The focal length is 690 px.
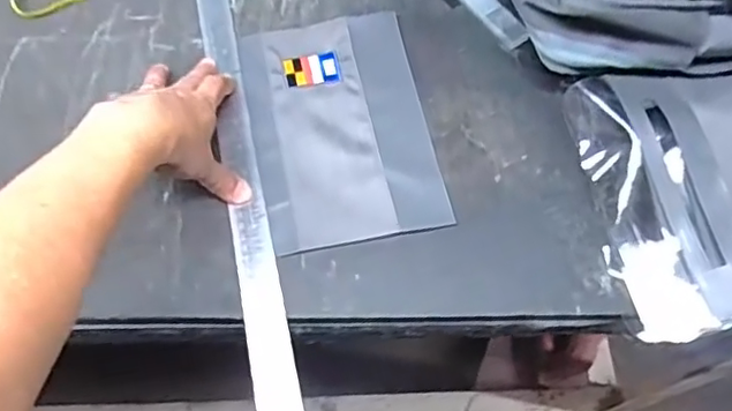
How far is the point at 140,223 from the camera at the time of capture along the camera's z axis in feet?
1.831

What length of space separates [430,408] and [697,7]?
2.744ft

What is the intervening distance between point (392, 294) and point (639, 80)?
10.52 inches

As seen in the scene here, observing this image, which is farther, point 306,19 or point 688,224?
point 306,19

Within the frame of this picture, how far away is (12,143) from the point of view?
587 millimetres

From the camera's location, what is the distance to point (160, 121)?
1.407 ft

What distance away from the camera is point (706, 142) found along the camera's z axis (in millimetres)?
539

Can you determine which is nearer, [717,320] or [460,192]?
[717,320]

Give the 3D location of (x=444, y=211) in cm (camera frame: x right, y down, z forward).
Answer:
(6.5, 0.5, 56.6)

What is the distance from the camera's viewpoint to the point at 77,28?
645 mm

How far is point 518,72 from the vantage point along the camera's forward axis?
63.6 cm

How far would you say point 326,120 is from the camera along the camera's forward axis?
60.6 cm

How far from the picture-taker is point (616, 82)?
22.40 inches

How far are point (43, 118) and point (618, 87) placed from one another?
1.616 feet

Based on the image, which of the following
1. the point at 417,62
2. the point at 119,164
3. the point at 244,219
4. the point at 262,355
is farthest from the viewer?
the point at 417,62

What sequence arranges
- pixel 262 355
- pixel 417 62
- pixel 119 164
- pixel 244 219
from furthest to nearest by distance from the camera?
pixel 417 62
pixel 244 219
pixel 262 355
pixel 119 164

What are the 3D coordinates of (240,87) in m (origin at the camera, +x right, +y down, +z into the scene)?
(-0.113, -0.106, 0.616)

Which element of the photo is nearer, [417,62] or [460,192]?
[460,192]

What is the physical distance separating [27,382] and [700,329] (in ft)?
1.461

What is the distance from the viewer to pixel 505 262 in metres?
0.552

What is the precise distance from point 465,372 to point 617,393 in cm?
27.0

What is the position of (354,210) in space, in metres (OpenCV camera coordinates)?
(-0.009, 0.004, 0.564)

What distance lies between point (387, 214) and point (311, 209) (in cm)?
6.3
